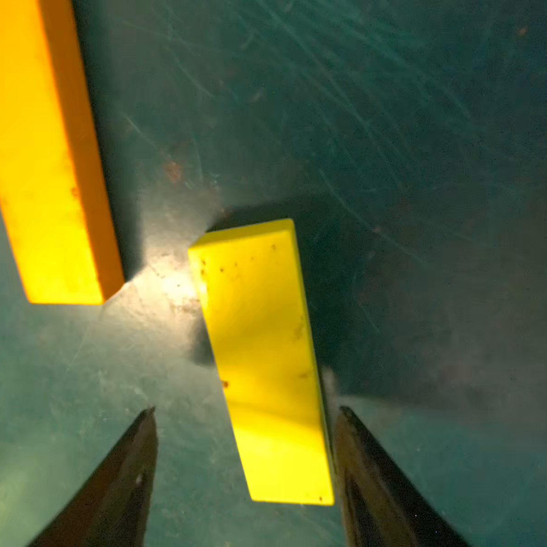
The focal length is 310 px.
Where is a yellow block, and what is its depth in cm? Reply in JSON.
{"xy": [243, 260], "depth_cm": 7.7}
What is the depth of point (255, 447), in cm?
9.5
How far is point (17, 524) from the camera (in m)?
0.17
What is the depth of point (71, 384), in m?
0.13
